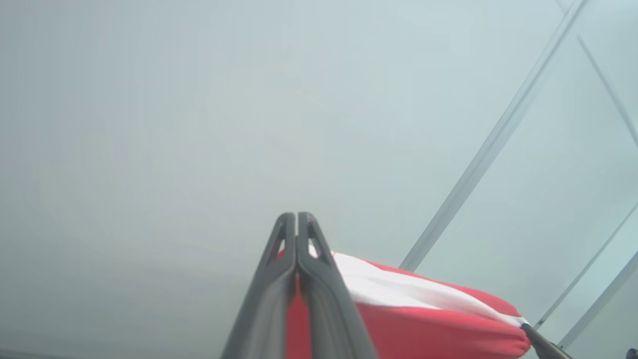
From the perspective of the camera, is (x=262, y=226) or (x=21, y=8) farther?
(x=262, y=226)

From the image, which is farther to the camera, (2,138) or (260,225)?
(260,225)

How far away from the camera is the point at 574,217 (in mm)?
980

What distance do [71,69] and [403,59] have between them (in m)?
0.502

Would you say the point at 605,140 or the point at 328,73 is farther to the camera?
the point at 605,140

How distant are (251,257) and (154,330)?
0.244 meters

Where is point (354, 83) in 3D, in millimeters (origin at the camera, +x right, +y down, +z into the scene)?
(60, -165, 501)

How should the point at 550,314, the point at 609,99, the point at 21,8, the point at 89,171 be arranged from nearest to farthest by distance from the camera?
the point at 21,8, the point at 89,171, the point at 609,99, the point at 550,314

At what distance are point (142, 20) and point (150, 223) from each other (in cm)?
30.4

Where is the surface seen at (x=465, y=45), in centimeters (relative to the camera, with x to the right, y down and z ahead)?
(28.0, -25.7, 56.5)

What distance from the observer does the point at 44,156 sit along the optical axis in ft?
1.163

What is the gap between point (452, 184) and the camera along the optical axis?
28.04 inches

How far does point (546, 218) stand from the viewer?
0.924 metres

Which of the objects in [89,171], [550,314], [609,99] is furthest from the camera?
[550,314]

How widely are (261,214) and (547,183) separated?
2.723 feet

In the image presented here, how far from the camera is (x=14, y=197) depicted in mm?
360

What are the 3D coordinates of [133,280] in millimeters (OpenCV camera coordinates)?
(-333, 182, 488)

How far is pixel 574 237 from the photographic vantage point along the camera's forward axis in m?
1.033

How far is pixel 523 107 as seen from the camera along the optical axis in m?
0.697

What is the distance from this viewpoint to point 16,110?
32.2 centimetres

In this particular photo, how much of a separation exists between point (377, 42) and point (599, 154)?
0.874m

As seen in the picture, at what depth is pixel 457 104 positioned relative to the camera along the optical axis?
2.019 ft

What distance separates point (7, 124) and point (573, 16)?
1.072 metres
